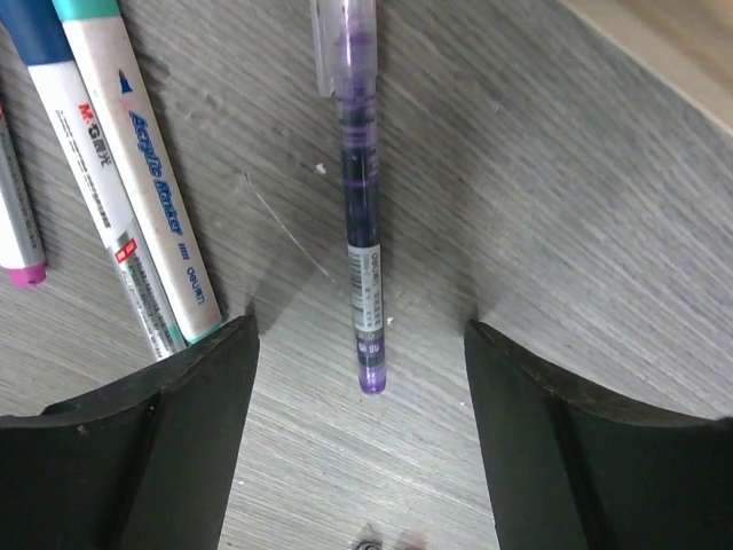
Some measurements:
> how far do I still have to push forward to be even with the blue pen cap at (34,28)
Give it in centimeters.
2.1
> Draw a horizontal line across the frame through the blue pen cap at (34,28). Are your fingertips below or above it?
below
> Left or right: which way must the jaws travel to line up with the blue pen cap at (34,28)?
left
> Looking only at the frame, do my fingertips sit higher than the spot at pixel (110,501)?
yes
